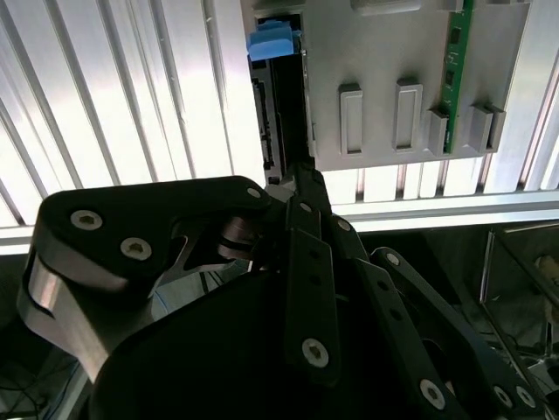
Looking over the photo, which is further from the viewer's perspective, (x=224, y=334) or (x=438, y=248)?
(x=438, y=248)

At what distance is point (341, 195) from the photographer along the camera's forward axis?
34.4 cm

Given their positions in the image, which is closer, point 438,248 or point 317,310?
point 317,310

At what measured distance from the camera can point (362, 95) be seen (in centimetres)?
27.6

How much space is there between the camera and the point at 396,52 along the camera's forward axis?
0.268 meters

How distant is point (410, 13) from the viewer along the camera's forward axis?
25.5cm

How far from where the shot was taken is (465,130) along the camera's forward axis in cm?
30.0

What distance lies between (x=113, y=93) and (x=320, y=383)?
30.6 cm

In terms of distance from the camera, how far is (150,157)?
1.077 feet

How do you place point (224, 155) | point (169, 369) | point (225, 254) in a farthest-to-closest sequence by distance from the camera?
point (224, 155) > point (225, 254) > point (169, 369)

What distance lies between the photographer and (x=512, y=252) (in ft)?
3.422

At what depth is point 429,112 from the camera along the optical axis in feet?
0.954

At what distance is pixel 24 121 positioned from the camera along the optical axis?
0.309m

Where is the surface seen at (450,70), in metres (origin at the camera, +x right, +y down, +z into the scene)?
(0.132, -0.106, 0.263)

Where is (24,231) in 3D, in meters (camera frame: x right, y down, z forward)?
(-0.277, 0.025, 0.372)

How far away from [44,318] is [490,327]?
1.589m

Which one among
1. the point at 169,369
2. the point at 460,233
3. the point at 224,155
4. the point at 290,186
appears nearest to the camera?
the point at 169,369

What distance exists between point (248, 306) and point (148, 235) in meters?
0.028

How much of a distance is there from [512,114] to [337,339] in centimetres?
31.6

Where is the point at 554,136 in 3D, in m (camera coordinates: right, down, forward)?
(0.248, -0.065, 0.308)

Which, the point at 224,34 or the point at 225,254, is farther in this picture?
the point at 224,34

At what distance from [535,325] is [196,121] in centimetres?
172.8

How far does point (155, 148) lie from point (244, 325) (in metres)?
0.281
